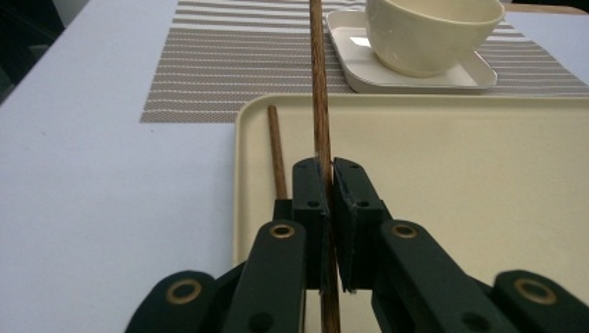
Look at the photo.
Where along the depth axis is the point at <364, 79>, counting from the camera?
0.253 metres
Please report the distance between the lens and the point at <542, 36>.
0.401 metres
Depth comparison between the point at <266, 200> and the point at <285, 214>: which is farther?
the point at <266, 200>
Looking at this photo, what's the depth of the point at <511, 113>?
0.269 metres
